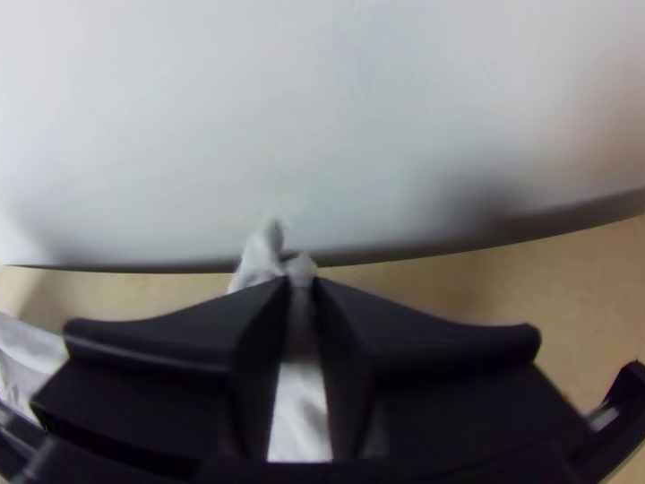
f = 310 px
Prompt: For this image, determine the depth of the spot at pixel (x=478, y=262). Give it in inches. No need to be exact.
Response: The depth is 8 inches.

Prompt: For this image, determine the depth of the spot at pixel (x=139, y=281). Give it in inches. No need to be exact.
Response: The depth is 11 inches.

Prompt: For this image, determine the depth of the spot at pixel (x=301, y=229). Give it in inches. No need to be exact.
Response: The depth is 10 inches.

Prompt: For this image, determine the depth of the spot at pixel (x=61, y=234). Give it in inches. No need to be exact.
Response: The depth is 12 inches.

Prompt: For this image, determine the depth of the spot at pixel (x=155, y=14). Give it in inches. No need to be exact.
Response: The depth is 5 inches.

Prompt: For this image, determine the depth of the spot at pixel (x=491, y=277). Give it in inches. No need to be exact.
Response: The depth is 8 inches.

